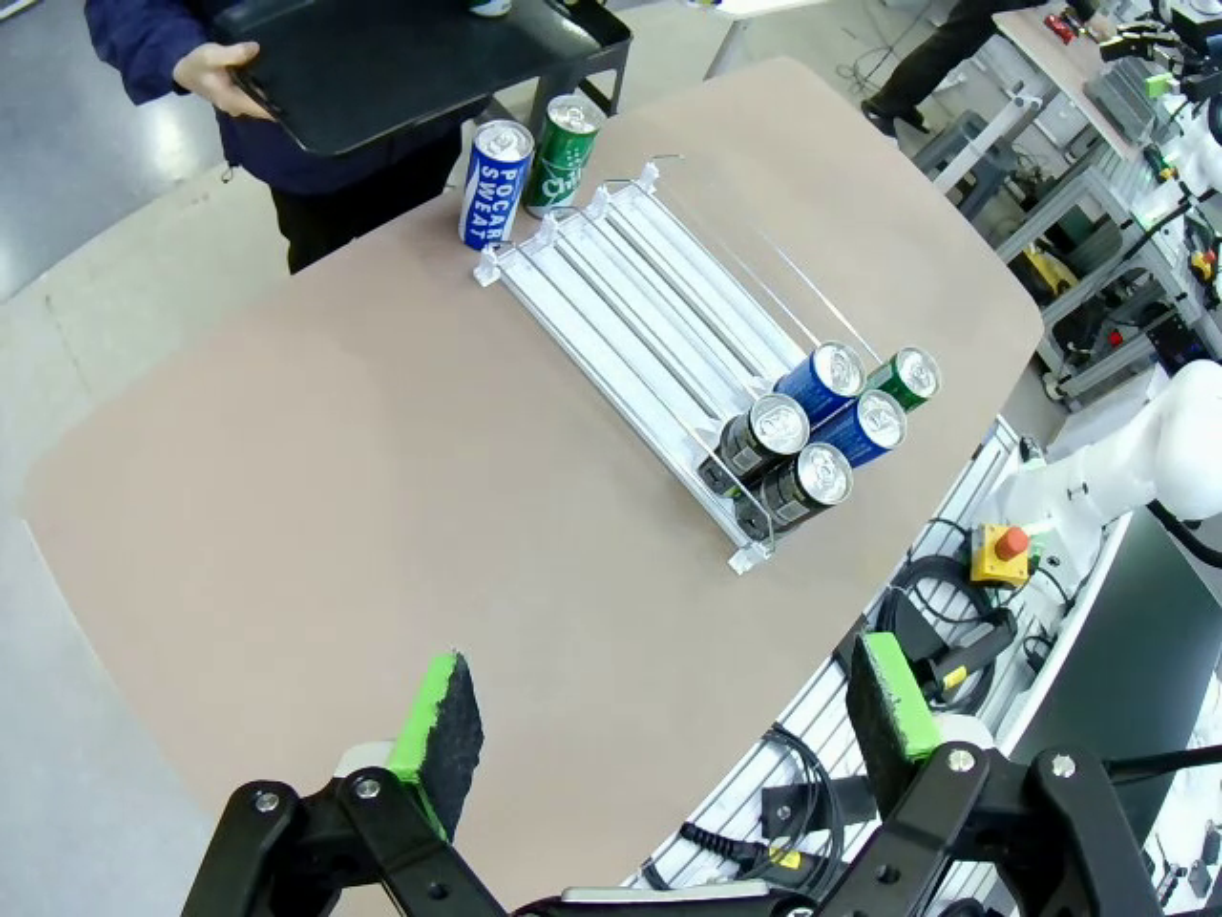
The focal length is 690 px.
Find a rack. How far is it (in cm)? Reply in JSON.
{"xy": [669, 329], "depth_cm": 67.8}
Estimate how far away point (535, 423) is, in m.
0.608
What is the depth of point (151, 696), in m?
0.438
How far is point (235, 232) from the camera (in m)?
1.526
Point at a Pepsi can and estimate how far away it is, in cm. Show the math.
Position in the image: (871, 425)
Edge pixels: (844, 407), (879, 453)
Span in pixels = sqrt((879 - 844)^2 + (453 - 407)^2) = 58 px
True span ≈ 4.8 cm
Distance from the camera = focal length * true span / span in pixels = 690 * 4.8 / 58 = 57.1 cm
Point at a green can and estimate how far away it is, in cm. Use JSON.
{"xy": [909, 377], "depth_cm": 56.9}
